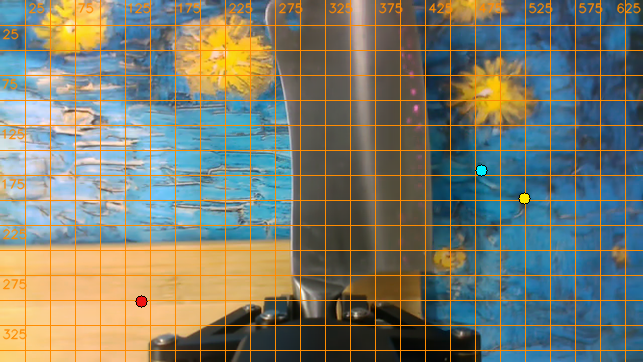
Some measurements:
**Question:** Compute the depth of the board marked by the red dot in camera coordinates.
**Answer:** 0.295 m.

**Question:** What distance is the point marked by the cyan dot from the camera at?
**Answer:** 0.321 m.

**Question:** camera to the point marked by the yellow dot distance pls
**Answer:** 0.322 m.

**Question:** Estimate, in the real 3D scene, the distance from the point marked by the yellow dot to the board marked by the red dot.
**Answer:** 0.269 m.

